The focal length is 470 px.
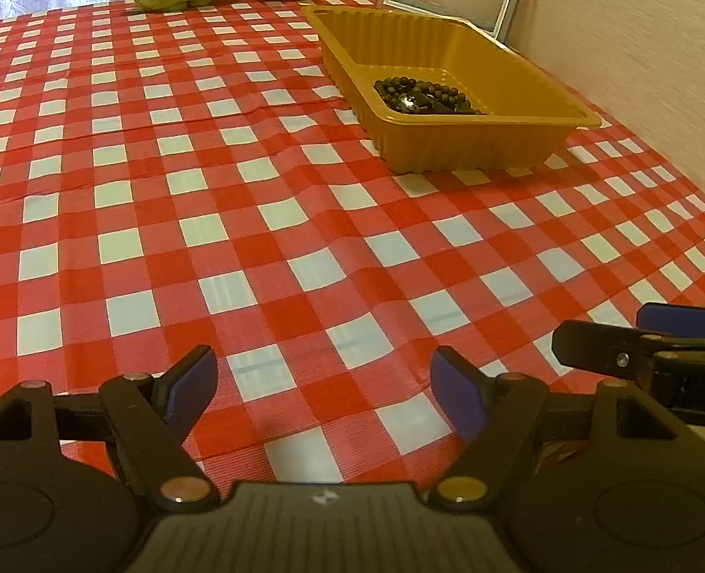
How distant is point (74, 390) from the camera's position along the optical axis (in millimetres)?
198

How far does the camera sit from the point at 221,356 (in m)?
0.232

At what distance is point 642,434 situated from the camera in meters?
0.076

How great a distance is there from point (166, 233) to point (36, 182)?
5.01 inches

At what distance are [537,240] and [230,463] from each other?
0.260 m

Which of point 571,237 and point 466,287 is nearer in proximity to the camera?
point 466,287

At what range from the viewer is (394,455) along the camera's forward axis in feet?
0.686

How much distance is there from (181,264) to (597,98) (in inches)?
23.29

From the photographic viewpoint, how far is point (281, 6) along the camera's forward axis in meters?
0.643

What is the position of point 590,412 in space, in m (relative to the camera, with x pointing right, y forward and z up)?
(0.046, 0.081, -0.025)

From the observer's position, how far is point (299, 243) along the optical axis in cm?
29.8

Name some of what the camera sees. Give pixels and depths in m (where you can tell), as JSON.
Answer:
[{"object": "tabletop", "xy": [147, 193], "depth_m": 0.307}, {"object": "amber plastic tray", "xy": [470, 148], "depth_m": 0.352}, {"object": "dark beaded bracelet", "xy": [426, 98]}]

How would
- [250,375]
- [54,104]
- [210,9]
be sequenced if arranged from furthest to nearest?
[210,9], [54,104], [250,375]

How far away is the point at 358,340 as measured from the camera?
25.2 cm

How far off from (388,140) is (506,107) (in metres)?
0.200

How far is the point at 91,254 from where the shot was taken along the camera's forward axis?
10.20 inches

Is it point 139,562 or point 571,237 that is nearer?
point 139,562

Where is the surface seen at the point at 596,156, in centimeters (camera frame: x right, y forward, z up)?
(26.6, 44.9, 13.3)
